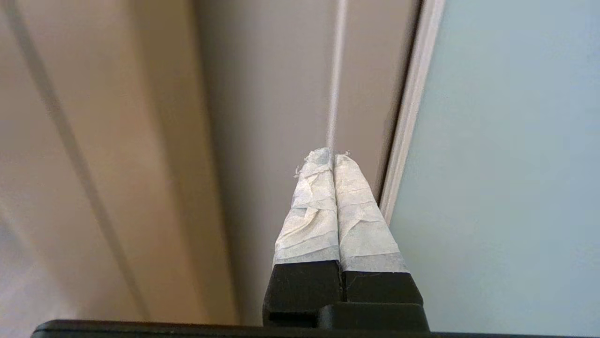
Q: how far is it the door panel @ (510, 164) to the spot at pixel (558, 279)
(in cm) Number only.
A: 10.9
Q: Pick the farther one: the spot at pixel (457, 260) or the door panel @ (510, 164).
A: spot at pixel (457, 260)
Q: Depth estimate for the spot at pixel (558, 279), please. (in cm) Number only.
A: 25.0
Q: Compare the depth of the spot at pixel (451, 246) and the spot at pixel (553, 260); which is closer to the camera?
A: spot at pixel (553, 260)
Q: What is the depth value of the spot at pixel (513, 64) in cm? Number only.
A: 22.7
Q: Taking depth into account, what's the distance between the spot at pixel (457, 260) and the spot at pixel (553, 260) in cm? Number only.
A: 7.4
Q: Can you tell if the spot at pixel (559, 203) is more than 40 cm away from the camera?
A: no
